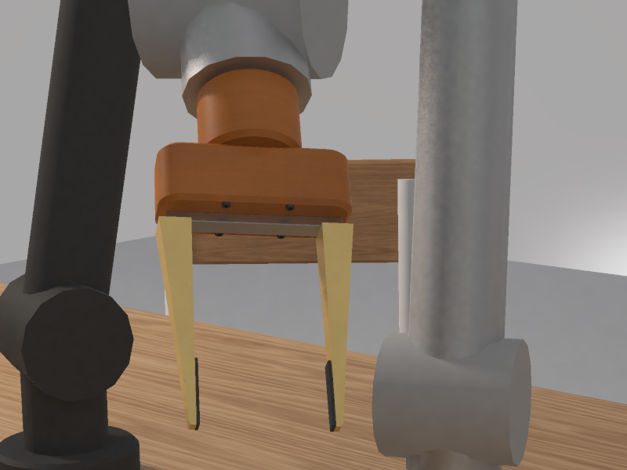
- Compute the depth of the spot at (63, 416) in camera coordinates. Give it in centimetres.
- 138 centimeters
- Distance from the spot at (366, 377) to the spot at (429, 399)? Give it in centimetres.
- 62 centimeters
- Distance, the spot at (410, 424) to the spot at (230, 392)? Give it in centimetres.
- 59 centimeters
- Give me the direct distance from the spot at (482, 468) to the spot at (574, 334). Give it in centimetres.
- 388 centimeters
